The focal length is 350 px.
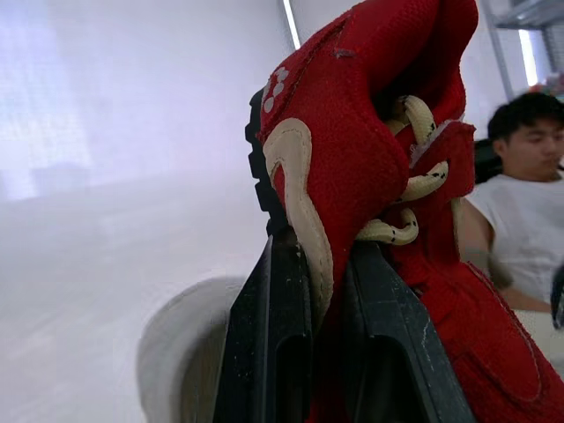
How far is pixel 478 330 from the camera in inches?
3.30

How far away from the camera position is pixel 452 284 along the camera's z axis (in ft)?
0.300

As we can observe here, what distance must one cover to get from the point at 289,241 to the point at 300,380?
0.091 ft

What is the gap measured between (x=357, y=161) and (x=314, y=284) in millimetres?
26

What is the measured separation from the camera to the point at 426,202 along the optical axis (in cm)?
9.0

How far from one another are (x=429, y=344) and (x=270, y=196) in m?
0.056

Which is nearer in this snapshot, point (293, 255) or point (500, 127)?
point (293, 255)

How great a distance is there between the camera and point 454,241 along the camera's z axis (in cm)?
9.7

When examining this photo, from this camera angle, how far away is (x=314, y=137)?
76 millimetres

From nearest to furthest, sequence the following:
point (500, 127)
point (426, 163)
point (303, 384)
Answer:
point (303, 384)
point (426, 163)
point (500, 127)

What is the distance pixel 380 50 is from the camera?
76mm

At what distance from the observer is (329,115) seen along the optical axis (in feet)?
0.246

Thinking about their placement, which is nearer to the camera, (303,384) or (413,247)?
(303,384)

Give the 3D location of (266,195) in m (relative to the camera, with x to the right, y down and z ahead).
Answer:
(-0.005, -0.004, 0.102)

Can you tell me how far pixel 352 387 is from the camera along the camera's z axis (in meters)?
0.068

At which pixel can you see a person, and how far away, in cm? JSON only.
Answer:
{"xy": [530, 195], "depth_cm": 95.1}

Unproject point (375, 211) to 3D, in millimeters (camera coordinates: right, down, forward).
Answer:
(19, 0, 73)
